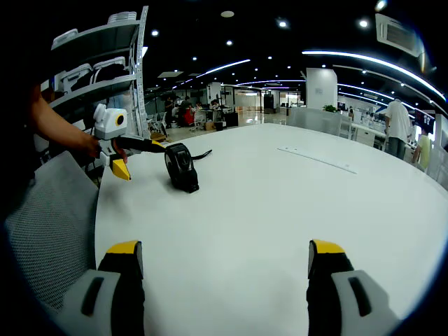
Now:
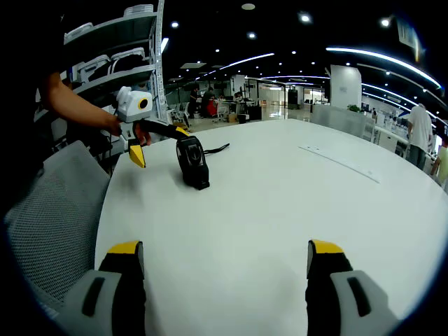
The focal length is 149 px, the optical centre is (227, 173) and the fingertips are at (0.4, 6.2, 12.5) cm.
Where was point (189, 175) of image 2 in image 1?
[178, 180]
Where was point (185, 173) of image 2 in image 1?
[174, 179]
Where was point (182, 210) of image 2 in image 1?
[175, 213]
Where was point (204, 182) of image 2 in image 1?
[193, 185]
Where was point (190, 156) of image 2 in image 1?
[180, 162]
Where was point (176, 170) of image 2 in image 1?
[164, 177]
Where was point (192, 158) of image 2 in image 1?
[182, 164]
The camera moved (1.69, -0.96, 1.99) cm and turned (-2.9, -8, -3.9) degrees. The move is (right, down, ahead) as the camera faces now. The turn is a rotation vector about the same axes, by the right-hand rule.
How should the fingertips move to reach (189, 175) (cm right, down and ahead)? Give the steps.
In image 1: (178, 180)
Lens distortion: too large to triangulate
Depth ≈ 28.5 cm
Right of the camera = (x - centre x) · depth / focal length = (189 - 227) · 28.5 / 149 = -7.3 cm
Down from the camera = (y - centre y) · depth / focal length = (175 - 173) · 28.5 / 149 = 0.4 cm
Offset = (right, down, depth) - fingertips = (-7.3, 0.4, 28.5) - (0.4, 6.2, 12.5) = (-7.7, -5.8, 16.0) cm
If I closed now, would that point be between the fingertips? no
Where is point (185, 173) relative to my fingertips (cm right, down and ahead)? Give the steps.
In image 1: (174, 179)
Lens distortion: too large to triangulate
Depth ≈ 29.4 cm
Right of the camera = (x - centre x) · depth / focal length = (185 - 227) · 29.4 / 149 = -8.3 cm
Down from the camera = (y - centre y) · depth / focal length = (173 - 173) · 29.4 / 149 = 0.0 cm
Offset = (right, down, depth) - fingertips = (-8.3, 0.0, 29.4) - (0.4, 6.2, 12.5) = (-8.7, -6.2, 16.9) cm
If I closed now, would that point be between the fingertips? no
